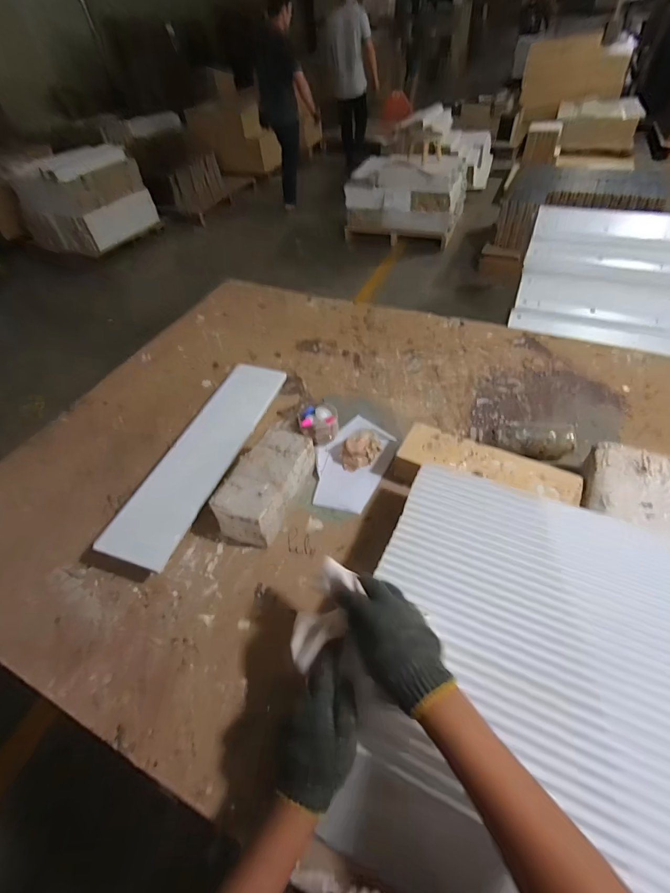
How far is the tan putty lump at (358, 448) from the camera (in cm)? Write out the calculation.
Endpoints: (360, 429), (360, 469)
Physical size ≈ 8.7 cm
Size in pixels = 469 − 429 = 40 px
Focal length ≈ 380 px
Distance = focal length × physical size / size in pixels = 380 × 8.7 / 40 = 82.6 cm
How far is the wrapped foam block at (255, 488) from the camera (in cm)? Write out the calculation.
Endpoints: (291, 431), (230, 540)
Physical size ≈ 25.5 cm
Size in pixels = √((291 − 230)² + (540 − 431)²) = 125 px
Distance = focal length × physical size / size in pixels = 380 × 25.5 / 125 = 77.5 cm
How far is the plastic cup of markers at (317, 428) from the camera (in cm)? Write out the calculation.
Endpoints: (318, 405), (318, 447)
Physical size ≈ 10.0 cm
Size in pixels = 447 − 405 = 42 px
Distance = focal length × physical size / size in pixels = 380 × 10.0 / 42 = 90.5 cm
